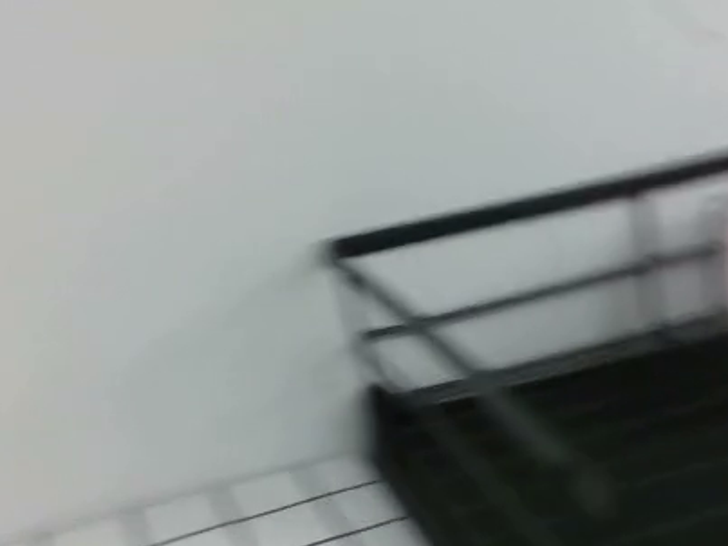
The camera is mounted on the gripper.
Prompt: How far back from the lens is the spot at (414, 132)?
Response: 22.7 in.

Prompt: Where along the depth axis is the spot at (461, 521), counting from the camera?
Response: 20.4 in.

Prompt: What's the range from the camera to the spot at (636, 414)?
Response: 24.2 in.

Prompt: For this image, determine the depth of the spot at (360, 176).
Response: 22.5 in.

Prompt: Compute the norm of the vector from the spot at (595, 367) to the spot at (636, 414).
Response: 2.1 in.

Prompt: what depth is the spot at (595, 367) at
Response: 26.1 in.

